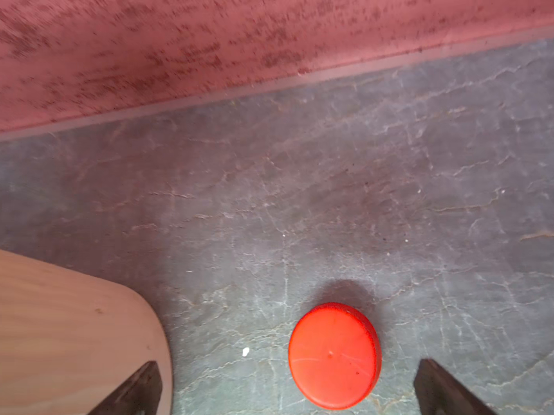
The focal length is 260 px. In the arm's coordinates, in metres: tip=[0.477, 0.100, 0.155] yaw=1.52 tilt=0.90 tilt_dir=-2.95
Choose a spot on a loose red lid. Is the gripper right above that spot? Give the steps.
Loose red lid: pixel (334, 356)
Spot straight below the gripper: (330, 365)
Gap right in the picture: about 0.003 m
Gap up in the picture: about 0.005 m
Picture right, in the arm's axes = (cos(yaw), sin(yaw)) = (cos(1.52), sin(1.52)) = (0.051, 0.999)
Picture up, in the arm's axes = (-sin(yaw), cos(yaw)) = (-0.999, 0.051)
Move = gap right * picture right + gap up * picture up = 0.003 * (0.051, 0.999) + 0.005 * (-0.999, 0.051) = (-0.005, 0.003) m
Goal = tip + move = (0.477, 0.100) + (-0.005, 0.003) = (0.472, 0.103) m
Distance to move = sqrt((-0.005)^2 + 0.003^2) = 0.006 m
Lined up (within 0.02 m)? 0.006 < 0.02, so yes
